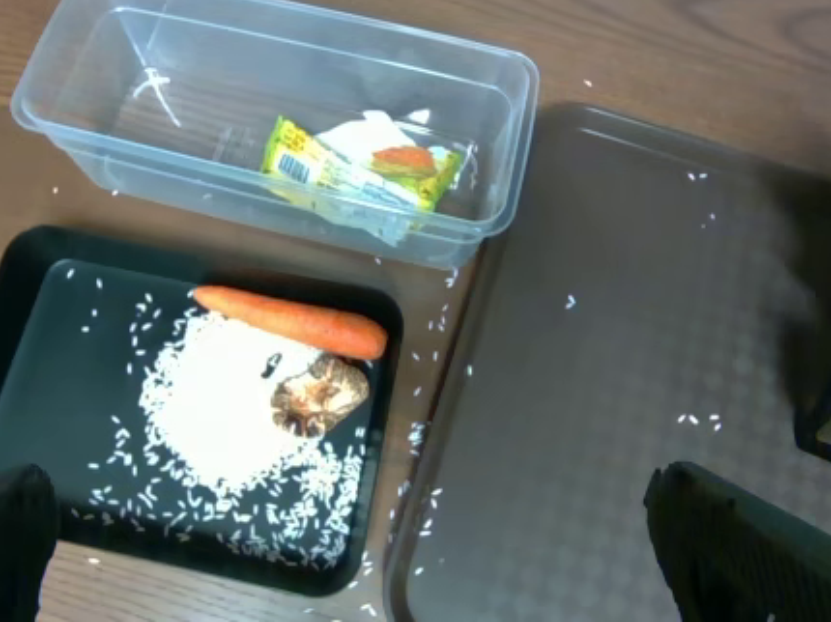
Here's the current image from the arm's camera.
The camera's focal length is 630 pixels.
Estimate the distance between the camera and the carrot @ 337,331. 0.412 m
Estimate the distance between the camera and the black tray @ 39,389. 0.421 m
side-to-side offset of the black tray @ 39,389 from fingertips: 0.213 m left
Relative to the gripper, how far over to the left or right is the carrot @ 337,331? 0.012 m left
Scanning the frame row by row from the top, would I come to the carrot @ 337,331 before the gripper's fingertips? yes
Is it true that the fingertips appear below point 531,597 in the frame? no
